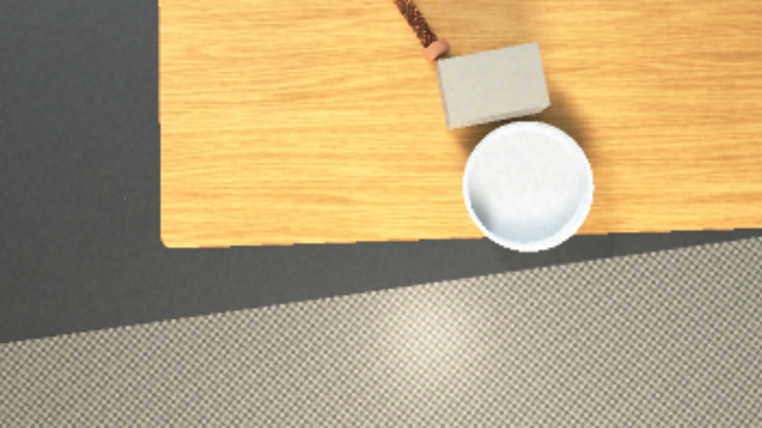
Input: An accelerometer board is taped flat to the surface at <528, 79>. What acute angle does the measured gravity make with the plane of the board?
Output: 90 degrees
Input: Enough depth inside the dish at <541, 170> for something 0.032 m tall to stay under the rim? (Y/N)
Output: N
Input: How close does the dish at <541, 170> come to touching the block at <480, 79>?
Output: 0.007 m
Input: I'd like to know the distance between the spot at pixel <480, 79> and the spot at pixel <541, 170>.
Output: 0.103 m
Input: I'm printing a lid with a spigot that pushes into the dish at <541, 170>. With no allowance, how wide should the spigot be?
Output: 0.106 m
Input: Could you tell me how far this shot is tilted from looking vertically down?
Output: 2 degrees
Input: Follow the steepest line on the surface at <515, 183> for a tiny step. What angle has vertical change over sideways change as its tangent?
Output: 0 degrees
